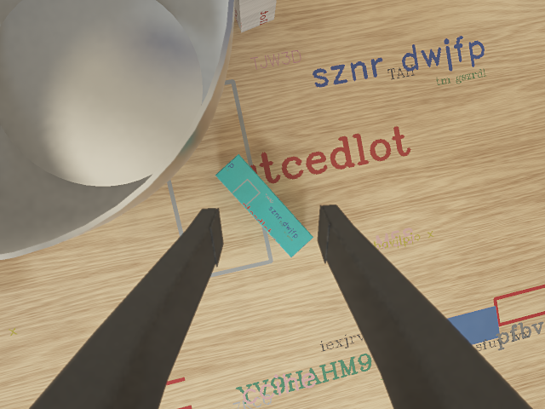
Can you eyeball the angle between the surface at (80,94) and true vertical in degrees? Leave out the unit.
90
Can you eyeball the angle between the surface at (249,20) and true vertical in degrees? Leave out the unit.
0
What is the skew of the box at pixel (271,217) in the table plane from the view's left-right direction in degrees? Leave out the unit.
48
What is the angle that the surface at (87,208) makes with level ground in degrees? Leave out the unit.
70
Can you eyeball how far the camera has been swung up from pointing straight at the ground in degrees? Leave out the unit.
6
